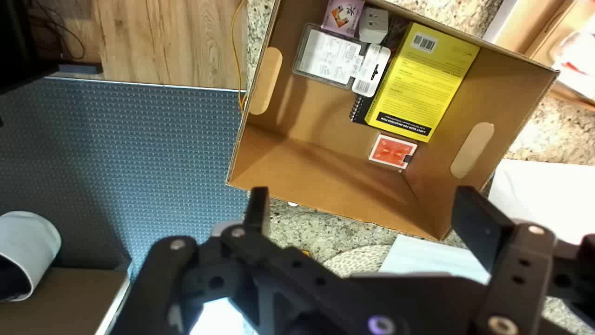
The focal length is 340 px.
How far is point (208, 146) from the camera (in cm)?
170.0
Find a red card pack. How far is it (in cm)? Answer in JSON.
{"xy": [393, 151], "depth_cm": 77.0}
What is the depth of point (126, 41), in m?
1.47
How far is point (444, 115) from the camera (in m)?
0.70
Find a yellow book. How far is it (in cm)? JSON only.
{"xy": [422, 79], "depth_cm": 66.7}
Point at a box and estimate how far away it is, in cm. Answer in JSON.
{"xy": [326, 184], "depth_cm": 63.3}
